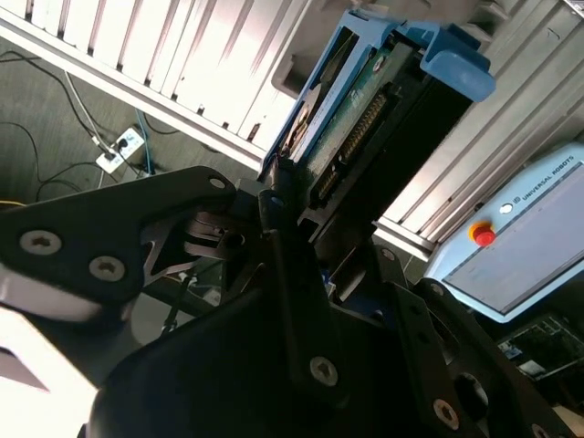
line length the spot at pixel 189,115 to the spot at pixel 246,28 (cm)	14.5
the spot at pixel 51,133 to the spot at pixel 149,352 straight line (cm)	171.2
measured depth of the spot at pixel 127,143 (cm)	142.7
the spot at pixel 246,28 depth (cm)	45.8
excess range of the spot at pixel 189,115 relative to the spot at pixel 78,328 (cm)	45.6
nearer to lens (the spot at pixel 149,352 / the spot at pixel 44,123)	spot at pixel 149,352
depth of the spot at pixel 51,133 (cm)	144.5
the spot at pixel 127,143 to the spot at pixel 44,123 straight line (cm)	34.3
